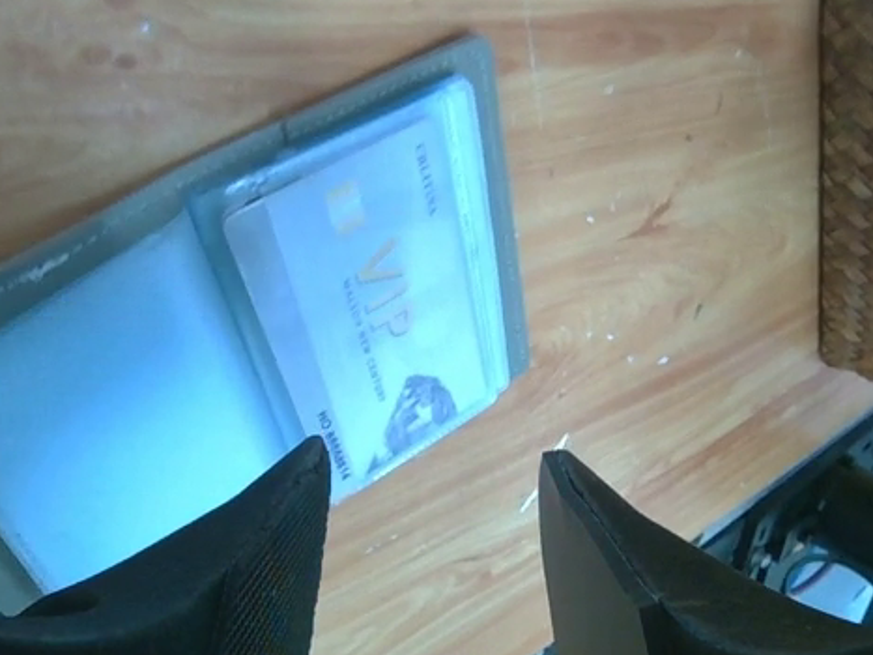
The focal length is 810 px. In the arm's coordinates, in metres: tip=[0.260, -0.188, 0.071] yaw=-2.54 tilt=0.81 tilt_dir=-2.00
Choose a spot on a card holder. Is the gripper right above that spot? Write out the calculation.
Card holder: pixel (53, 412)
Going straight down, the gripper lands at: (285, 353)
Gap right in the image ≈ -0.050 m
Gap up in the image ≈ 0.004 m
Image right, in the arm's axes = (cos(yaw), sin(yaw)) = (cos(-2.54), sin(-2.54)) = (-0.824, -0.566)
Image up, in the arm's axes = (-sin(yaw), cos(yaw)) = (0.566, -0.824)
Move = gap right × image right + gap up × image up = -0.050 × (-0.824, -0.566) + 0.004 × (0.566, -0.824) = (0.043, 0.025) m
Target = tip + move = (0.260, -0.188) + (0.043, 0.025) = (0.303, -0.163) m
Length of the move = √(0.043² + 0.025²) = 0.050 m
Lined up (within 0.02 m)? 0.050 ≥ 0.02, so no
